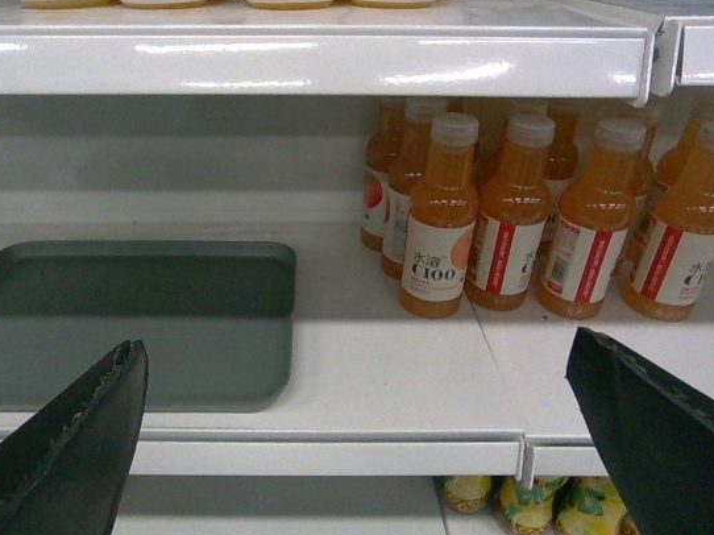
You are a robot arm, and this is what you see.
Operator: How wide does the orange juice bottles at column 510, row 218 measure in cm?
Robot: Width-wise, the orange juice bottles at column 510, row 218 comes in at 6.3 cm.
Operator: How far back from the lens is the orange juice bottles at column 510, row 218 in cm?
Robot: The orange juice bottles at column 510, row 218 has a depth from the camera of 49.4 cm.
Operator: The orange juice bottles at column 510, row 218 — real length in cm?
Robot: The longest visible dimension of the orange juice bottles at column 510, row 218 is 19.6 cm.
